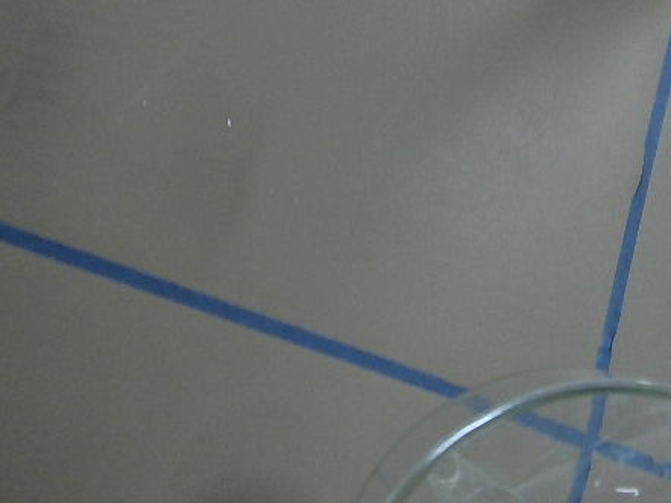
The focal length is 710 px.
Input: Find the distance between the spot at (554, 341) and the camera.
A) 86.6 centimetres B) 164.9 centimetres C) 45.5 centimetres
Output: C)
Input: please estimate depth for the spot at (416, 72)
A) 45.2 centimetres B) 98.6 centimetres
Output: A)
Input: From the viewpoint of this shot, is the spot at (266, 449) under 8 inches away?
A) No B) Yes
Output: A)
